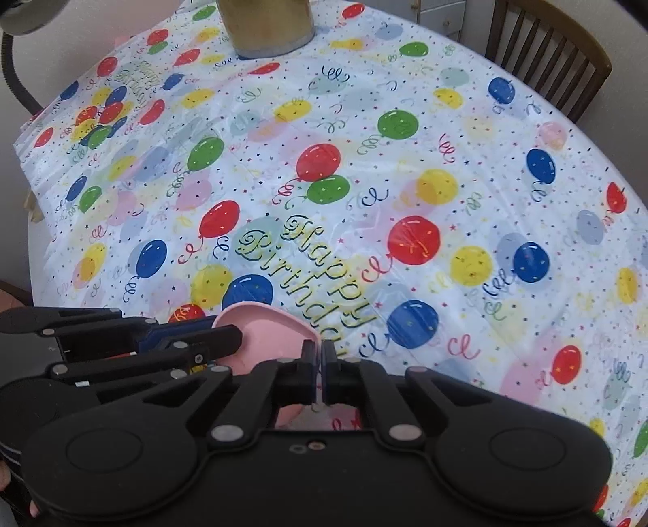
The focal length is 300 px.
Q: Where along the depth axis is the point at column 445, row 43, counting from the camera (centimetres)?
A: Maybe 32.9cm.
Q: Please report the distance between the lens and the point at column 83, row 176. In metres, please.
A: Roughly 0.365m.
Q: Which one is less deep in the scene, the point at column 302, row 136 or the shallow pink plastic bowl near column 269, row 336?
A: Looks like the shallow pink plastic bowl near column 269, row 336.
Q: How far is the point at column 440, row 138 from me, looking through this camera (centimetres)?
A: Close to 28.8cm.
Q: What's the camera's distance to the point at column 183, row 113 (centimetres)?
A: Depth: 32.9cm.
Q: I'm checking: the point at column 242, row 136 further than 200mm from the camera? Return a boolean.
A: True
